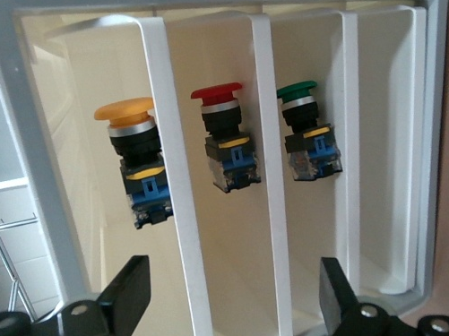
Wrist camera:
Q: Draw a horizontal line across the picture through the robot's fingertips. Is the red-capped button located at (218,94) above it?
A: yes
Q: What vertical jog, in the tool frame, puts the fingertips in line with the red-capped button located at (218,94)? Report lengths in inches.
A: up 3.7
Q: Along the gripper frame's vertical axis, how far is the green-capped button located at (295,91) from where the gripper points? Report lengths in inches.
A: up 3.8
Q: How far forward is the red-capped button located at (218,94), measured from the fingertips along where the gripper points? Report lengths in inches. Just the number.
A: 3.6
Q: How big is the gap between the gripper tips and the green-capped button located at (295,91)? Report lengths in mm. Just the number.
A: 158
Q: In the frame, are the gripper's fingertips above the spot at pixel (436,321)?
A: yes
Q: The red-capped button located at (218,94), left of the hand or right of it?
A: left
